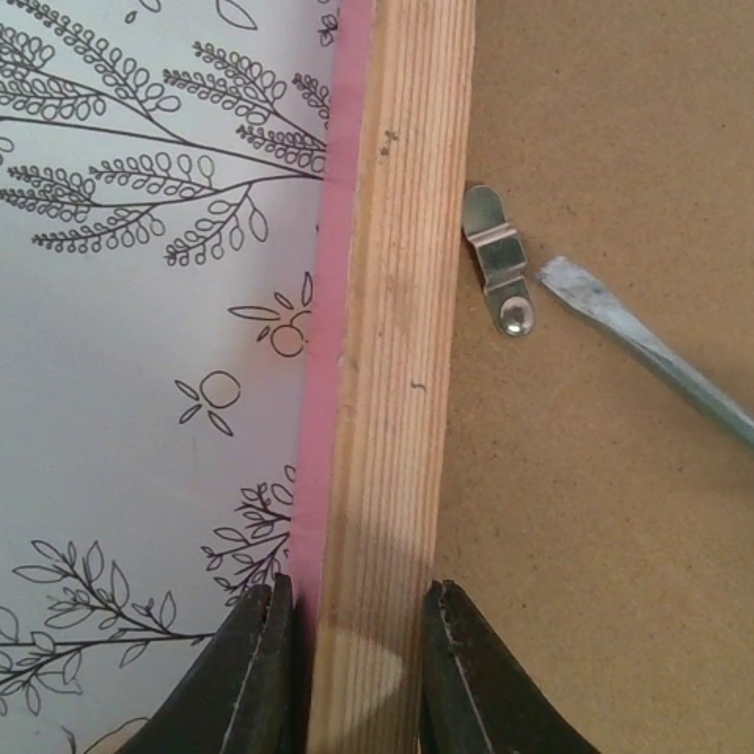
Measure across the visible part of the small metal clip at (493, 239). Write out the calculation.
True size ≈ 2.4 cm
Edge pixels: (476, 186), (524, 336)
Size in the image = √((524 - 476)² + (336 - 186)²) = 157 px
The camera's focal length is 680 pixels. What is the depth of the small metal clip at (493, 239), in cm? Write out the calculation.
Depth = focal length × true size / size in the image = 680 × 2.4 / 157 = 10.4 cm
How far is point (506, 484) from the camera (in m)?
0.106
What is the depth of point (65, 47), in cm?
9.7
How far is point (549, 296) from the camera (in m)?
0.110
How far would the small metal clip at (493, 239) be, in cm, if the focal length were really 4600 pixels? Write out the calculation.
Depth = focal length × true size / size in the image = 4600 × 2.4 / 157 = 70.3 cm
